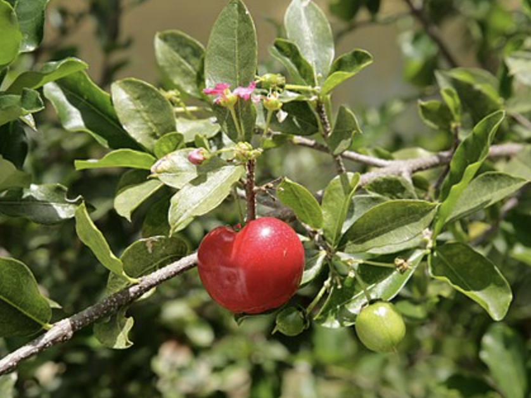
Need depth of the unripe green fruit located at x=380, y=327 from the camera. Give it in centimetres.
25.7 cm
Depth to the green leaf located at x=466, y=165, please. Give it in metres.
0.287 m
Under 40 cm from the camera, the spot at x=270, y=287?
yes
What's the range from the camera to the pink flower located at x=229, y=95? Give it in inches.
10.0 in
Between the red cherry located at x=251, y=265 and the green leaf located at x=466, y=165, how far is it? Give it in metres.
0.065 m
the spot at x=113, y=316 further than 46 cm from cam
no
